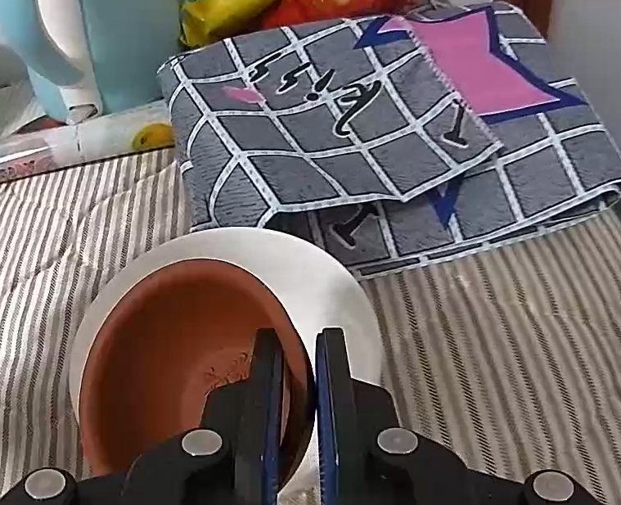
Q1. Give me the depth of the terracotta bowl seen at (183, 362). Give it in mm. Return JSON.
A1. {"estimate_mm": 133}

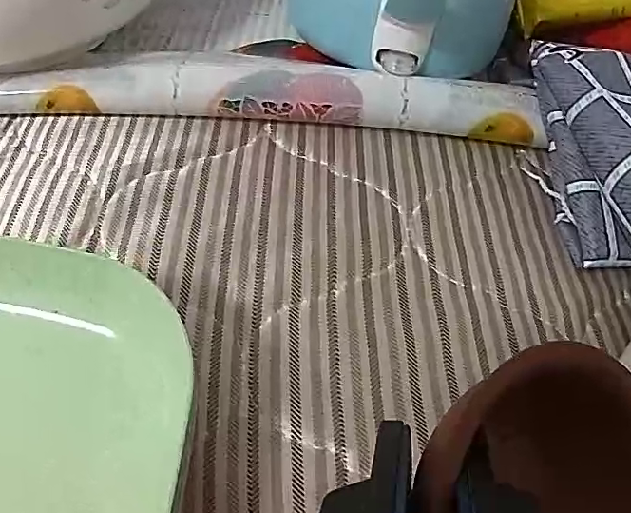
Q2. Give me the depth of the spot at (181, 338). Give it in mm. Return JSON.
A2. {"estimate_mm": 182}

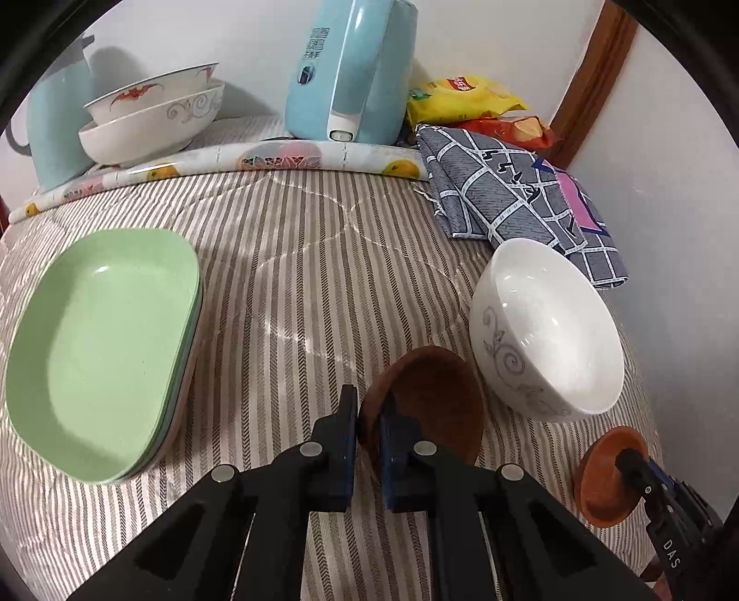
Q3. Give me the depth of the folded checked cloth seen at (512, 204). Give it in mm. Return JSON.
A3. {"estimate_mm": 187}

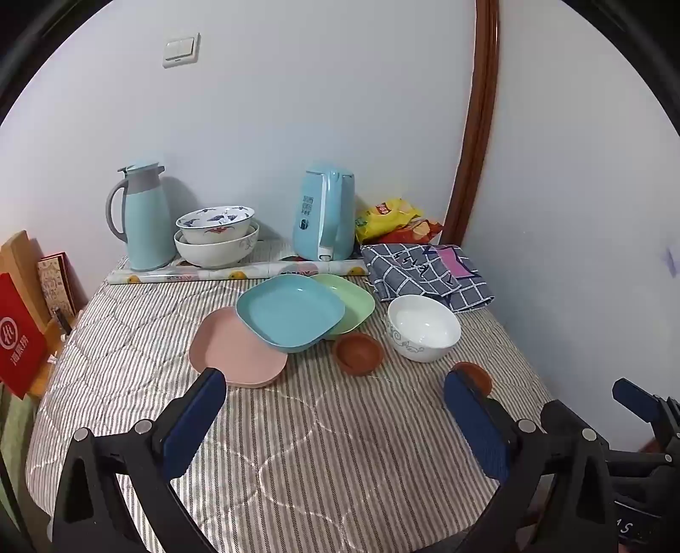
Q4. Give me the depth of the blue plate seen at (291, 312). Give it in mm. Return JSON.
A4. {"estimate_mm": 394}

